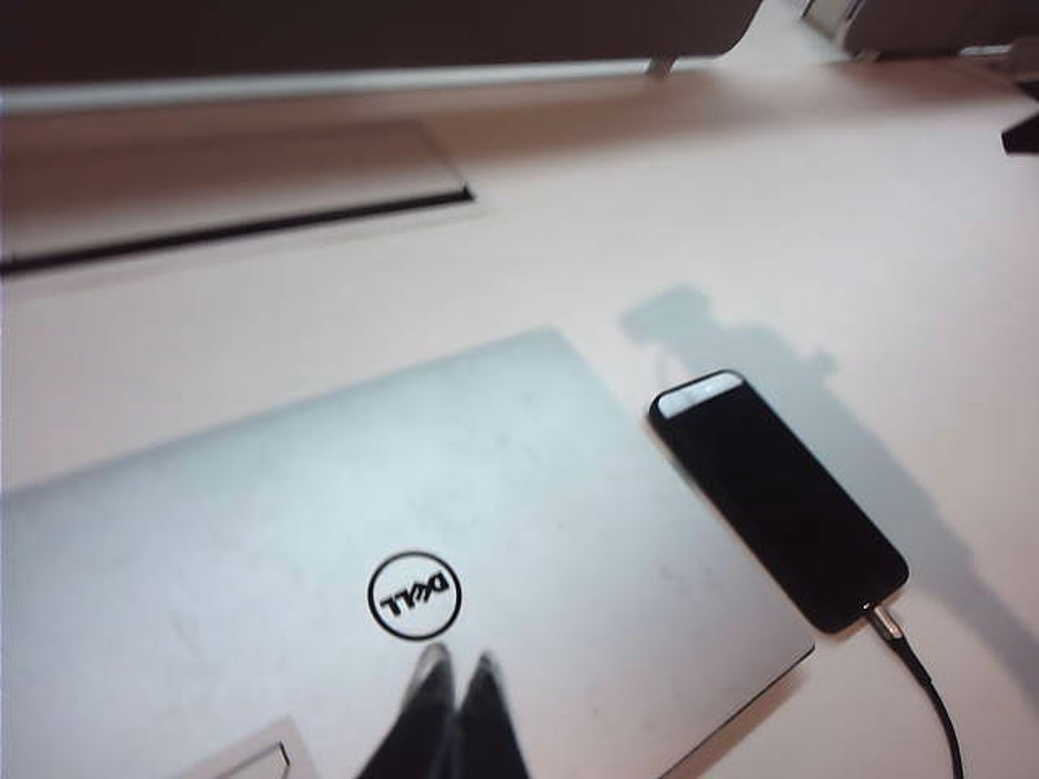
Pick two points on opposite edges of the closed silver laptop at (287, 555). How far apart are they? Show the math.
Actual size ≈ 32.7 cm
Endpoints: (12, 555), (749, 555)
Apparent size = 749 - 12 = 737 px
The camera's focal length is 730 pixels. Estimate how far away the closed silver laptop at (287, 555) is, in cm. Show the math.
Distance from the camera = focal length × actual size / apparent size = 730 × 32.7 / 737 = 32.4 cm
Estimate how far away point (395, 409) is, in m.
0.38
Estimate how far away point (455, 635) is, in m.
0.31
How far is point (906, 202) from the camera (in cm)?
75.3
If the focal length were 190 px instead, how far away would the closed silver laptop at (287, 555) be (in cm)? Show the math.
Distance from the camera = focal length × actual size / apparent size = 190 × 32.7 / 737 = 8.4 cm
